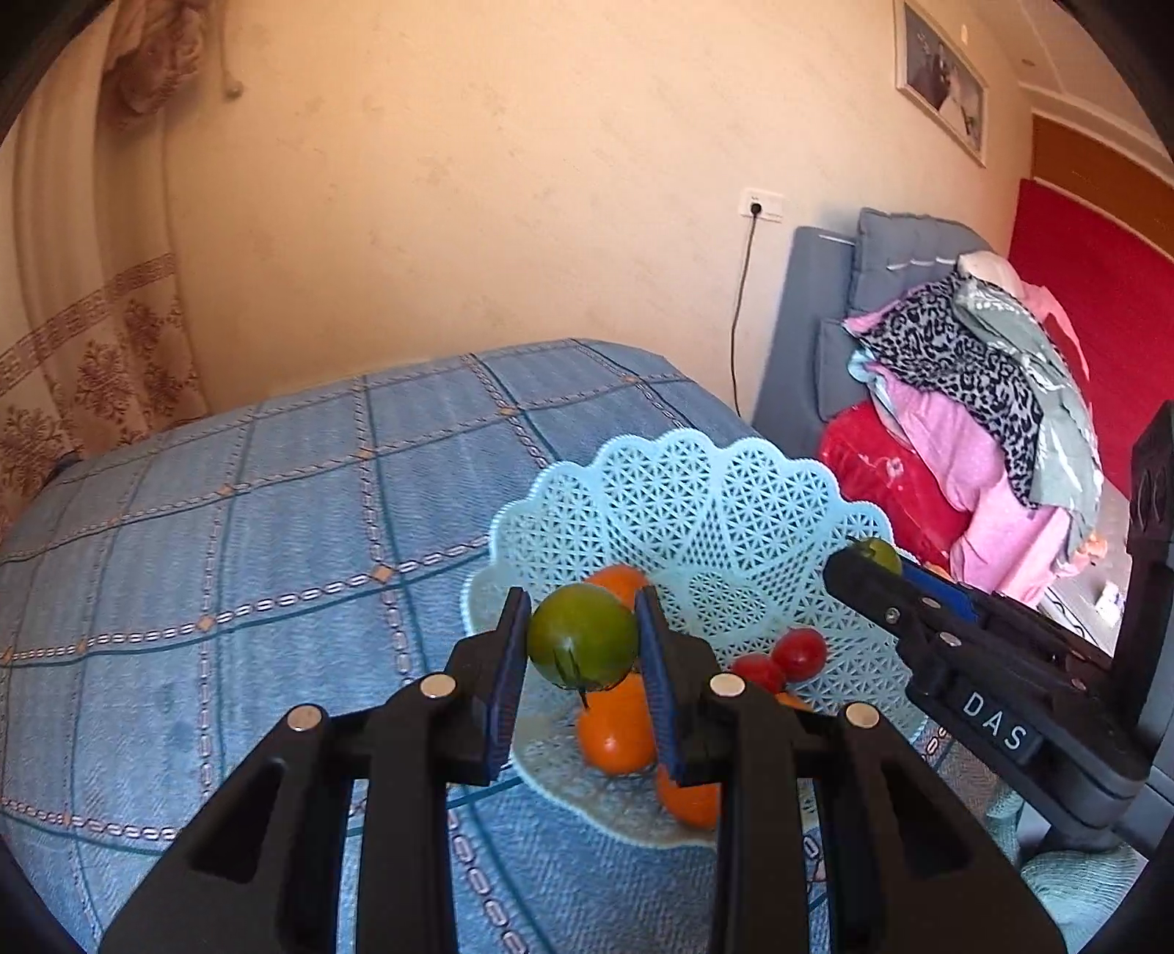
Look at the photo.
What's the green tomato at pixel (580,641)'s width?
Just about 2.8 centimetres.

Kindly provide the distance between the green tomato at pixel (580,641) and the pale blue lattice basket at pixel (735,531).
I'd say 18.3 centimetres.

For this image, determine the depth of the red tomato at pixel (800,654).
That's 18.6 centimetres.

Which sits further from the lens, the green tomato at pixel (580,641) or the pale blue lattice basket?
The pale blue lattice basket.

